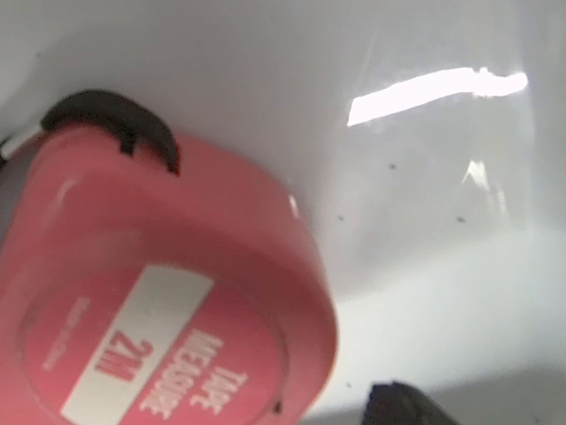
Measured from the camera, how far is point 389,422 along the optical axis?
10.9 cm

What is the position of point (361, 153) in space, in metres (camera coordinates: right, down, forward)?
(0.012, -0.010, 0.099)

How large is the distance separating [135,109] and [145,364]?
0.038 metres

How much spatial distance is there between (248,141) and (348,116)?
0.016 meters

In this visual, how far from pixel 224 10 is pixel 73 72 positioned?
0.084 feet

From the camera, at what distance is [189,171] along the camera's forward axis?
87 millimetres

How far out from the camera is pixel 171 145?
8.7cm

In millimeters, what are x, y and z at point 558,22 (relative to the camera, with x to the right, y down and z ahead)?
(37, -26, 90)

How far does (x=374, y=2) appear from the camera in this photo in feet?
0.277

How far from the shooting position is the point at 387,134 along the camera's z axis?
9.8cm

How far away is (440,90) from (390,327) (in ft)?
0.154

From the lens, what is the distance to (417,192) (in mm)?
106

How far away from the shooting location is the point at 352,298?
11.8 cm

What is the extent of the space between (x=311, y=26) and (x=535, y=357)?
0.076 m

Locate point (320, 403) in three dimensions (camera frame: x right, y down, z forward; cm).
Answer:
(0.6, 3.6, 13.4)

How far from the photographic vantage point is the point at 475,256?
0.377 ft

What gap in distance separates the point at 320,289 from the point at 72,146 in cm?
4.4

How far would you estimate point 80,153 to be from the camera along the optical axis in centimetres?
8.0
